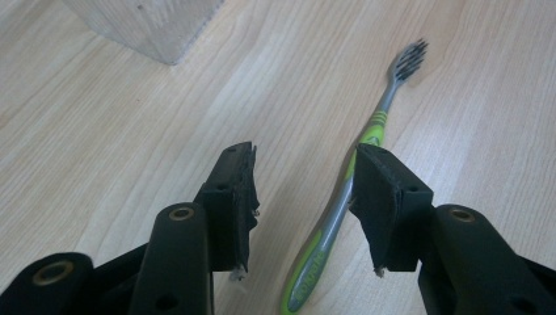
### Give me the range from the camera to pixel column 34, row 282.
5.3 cm

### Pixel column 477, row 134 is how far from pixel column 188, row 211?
18.2 cm

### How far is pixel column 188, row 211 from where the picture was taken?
7.4 cm

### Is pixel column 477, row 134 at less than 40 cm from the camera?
yes

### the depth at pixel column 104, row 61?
19.6 cm

